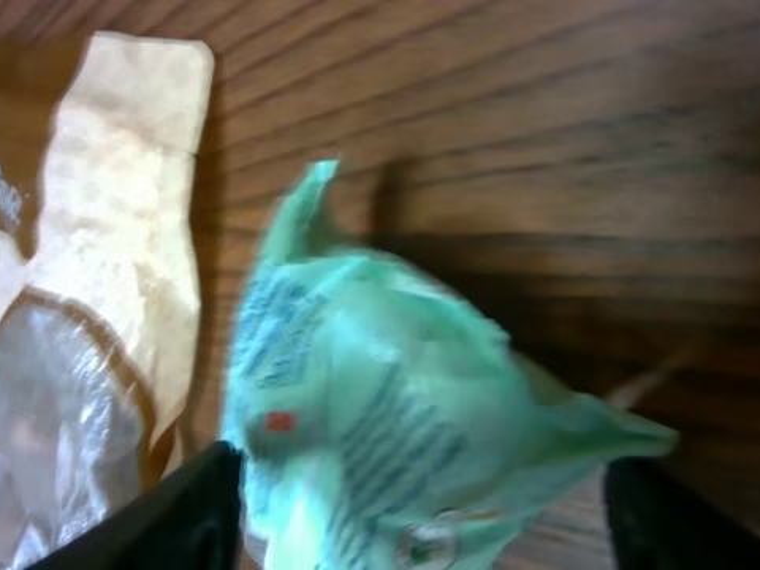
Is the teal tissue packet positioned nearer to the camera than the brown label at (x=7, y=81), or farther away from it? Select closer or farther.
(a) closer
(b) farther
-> a
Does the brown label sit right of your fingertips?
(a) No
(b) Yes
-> a
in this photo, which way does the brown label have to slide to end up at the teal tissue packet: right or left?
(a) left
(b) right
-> b
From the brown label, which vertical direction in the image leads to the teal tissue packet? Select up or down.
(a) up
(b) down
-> b
